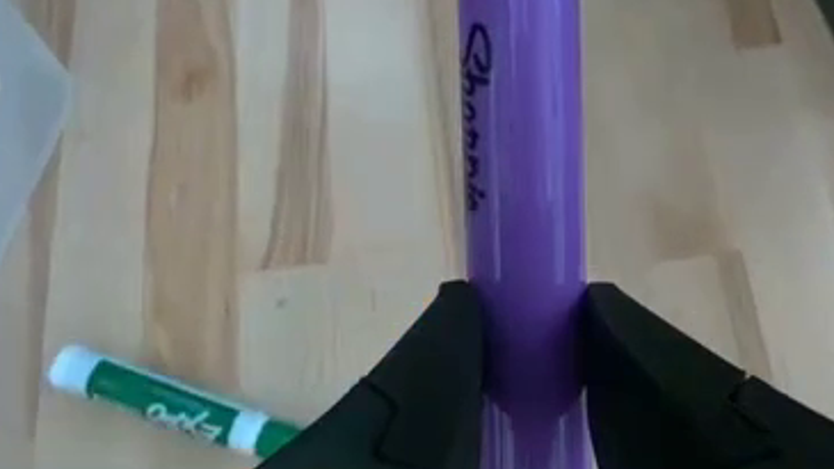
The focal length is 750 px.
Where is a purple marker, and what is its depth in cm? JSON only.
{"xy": [506, 37], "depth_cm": 9.7}
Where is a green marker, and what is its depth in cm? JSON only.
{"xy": [174, 406], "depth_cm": 29.6}
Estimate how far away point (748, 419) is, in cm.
6.6
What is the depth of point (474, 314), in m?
0.094
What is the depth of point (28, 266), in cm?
33.6
